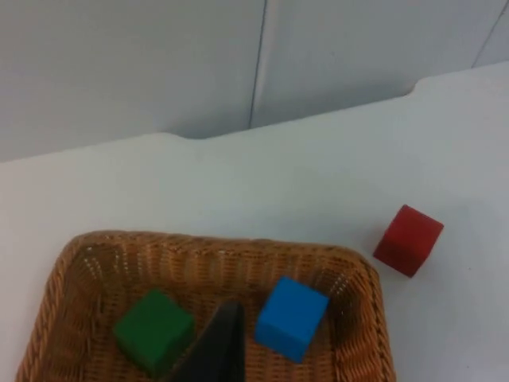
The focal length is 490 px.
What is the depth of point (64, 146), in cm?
59.3
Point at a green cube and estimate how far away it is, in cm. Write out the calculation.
Position in the image: (153, 331)
Edges: (131, 358), (178, 306)
Span in the image = √((178 − 131)² + (358 − 306)²) = 70 px
Physical span ≈ 5.9 cm
Depth = focal length × physical span / span in the image = 490 × 5.9 / 70 = 41.3 cm
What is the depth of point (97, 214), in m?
0.546
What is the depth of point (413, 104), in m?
0.743
